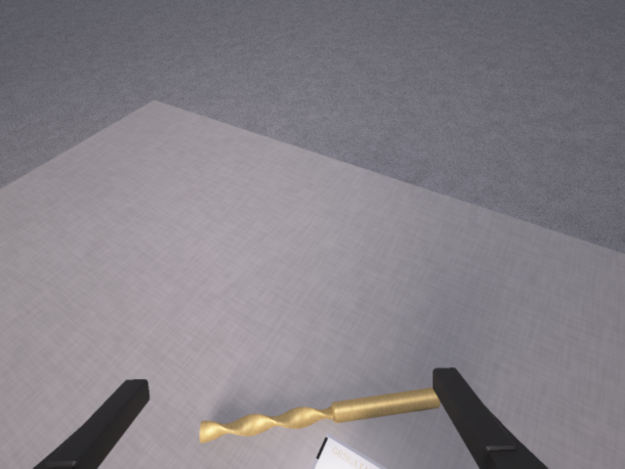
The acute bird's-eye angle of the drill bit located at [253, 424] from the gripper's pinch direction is 5°.
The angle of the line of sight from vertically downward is 41°.
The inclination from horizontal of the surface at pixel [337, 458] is 0°.
